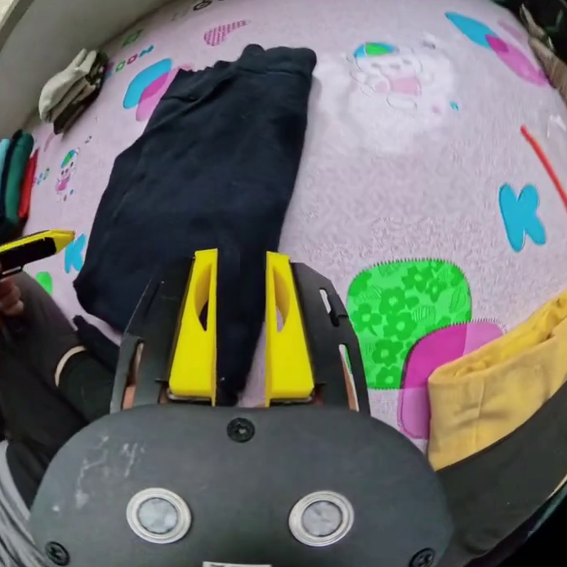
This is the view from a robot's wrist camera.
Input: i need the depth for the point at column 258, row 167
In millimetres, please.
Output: 234
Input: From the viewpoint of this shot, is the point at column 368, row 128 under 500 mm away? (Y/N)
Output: Y
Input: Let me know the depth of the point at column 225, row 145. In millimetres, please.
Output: 237
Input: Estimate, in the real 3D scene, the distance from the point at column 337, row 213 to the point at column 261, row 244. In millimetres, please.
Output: 94
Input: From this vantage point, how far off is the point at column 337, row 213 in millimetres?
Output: 251
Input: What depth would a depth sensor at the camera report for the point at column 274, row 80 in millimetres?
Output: 217
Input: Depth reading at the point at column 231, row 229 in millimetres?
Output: 231
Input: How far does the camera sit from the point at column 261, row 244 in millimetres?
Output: 237
